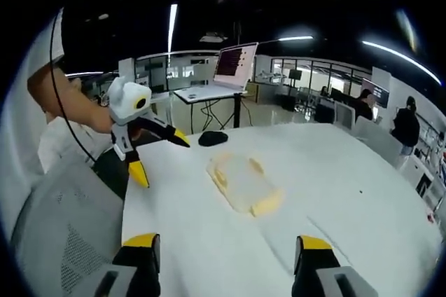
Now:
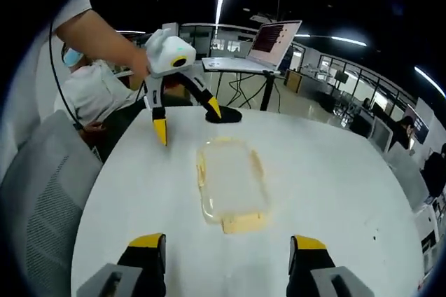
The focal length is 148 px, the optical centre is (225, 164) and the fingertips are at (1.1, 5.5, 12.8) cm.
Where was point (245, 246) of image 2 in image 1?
[272, 220]
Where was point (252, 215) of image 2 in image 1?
[269, 199]
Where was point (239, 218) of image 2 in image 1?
[260, 203]
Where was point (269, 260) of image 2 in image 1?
[293, 230]
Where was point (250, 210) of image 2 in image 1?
[265, 196]
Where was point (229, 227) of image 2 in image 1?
[256, 211]
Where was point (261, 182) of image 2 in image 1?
[264, 177]
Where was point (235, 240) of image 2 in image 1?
[263, 220]
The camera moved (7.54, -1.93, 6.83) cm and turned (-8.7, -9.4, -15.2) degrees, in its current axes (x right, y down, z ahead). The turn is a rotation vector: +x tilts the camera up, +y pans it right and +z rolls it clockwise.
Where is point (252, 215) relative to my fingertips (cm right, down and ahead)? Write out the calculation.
Same point in image 1: (269, 199)
Lens distortion: small
Without the rotation = (269, 199) rotated by (8.7, 9.4, 15.2) degrees = (287, 191)
Parallax in x = 287 - 252 = 35 px
Pixels from centre = 287 - 225 = 62 px
Depth = (focal length × move right - pixels from centre × move ahead) / parallax = (148 × 7.54 - 62 × 6.83) / 35 = (1115.92 - 423.46) / 35 = 692.46 / 35 = 19.8 cm
Right of the camera ≈ 3.9 cm
Down from the camera ≈ 7.3 cm
Offset = (right, down, depth) - fingertips = (3.9, 7.3, 19.8) - (1.1, 5.5, 12.8) = (2.8, 1.8, 7.0) cm
Would the fingertips close on that exact spot? no
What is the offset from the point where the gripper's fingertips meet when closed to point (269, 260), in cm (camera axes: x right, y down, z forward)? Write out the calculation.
Same point in image 1: (293, 230)
Lens distortion: too large to triangulate
Depth ≈ 16.2 cm
Right of the camera ≈ 6.0 cm
Down from the camera ≈ 12.9 cm
Offset = (right, down, depth) - fingertips = (6.0, 12.9, 16.2) - (1.1, 5.5, 12.8) = (4.9, 7.4, 3.4) cm
Would the fingertips close on that exact spot? no
